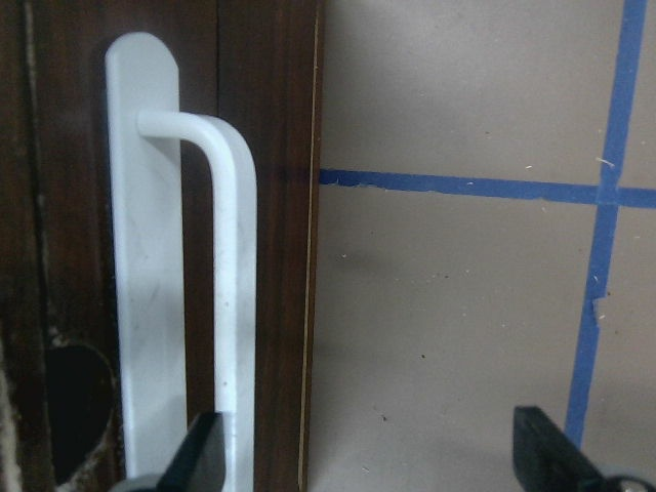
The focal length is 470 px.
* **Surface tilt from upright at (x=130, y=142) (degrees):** 7
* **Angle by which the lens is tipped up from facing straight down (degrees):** 22
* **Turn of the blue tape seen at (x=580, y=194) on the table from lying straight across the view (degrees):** 3
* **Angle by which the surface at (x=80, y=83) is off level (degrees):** 90
